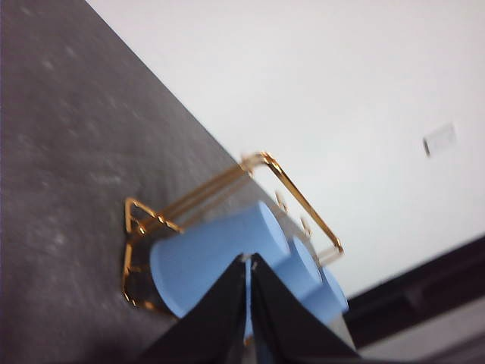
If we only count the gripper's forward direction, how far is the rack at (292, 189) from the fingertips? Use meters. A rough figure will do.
0.24 meters.

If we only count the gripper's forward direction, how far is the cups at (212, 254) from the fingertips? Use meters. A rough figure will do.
0.15 meters.

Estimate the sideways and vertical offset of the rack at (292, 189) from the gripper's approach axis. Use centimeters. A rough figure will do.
Right 5 centimeters; down 7 centimeters.

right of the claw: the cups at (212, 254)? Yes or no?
No.

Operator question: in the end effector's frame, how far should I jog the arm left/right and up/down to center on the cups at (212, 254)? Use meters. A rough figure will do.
Left 0.03 meters; down 0.09 meters.

